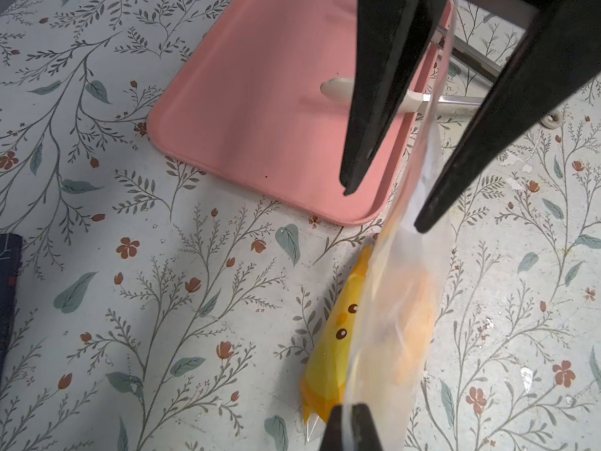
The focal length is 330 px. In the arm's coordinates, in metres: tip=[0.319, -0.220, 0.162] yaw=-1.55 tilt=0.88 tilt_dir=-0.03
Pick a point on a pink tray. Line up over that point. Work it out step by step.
Pink tray: pixel (242, 118)
Where the gripper would land: (336, 400)
Error right in the picture ≈ -0.089 m
Error up in the picture ≈ 0.223 m
Picture right, in the arm's axes = (cos(yaw), sin(yaw)) = (cos(-1.55), sin(-1.55)) = (0.021, -1.000)
Picture up, in the arm's axes = (-sin(yaw), cos(yaw)) = (1.000, 0.021)
Move = error right · picture right + error up · picture up = -0.089 · (0.021, -1.000) + 0.223 · (1.000, 0.021) = (0.221, 0.094) m
New position = tip + move = (0.319, -0.220) + (0.221, 0.094) = (0.540, -0.126) m
Length of the move = √(0.221² + 0.094²) = 0.240 m
Lined up already (within 0.02 m)? 0.240 ≥ 0.02, so no
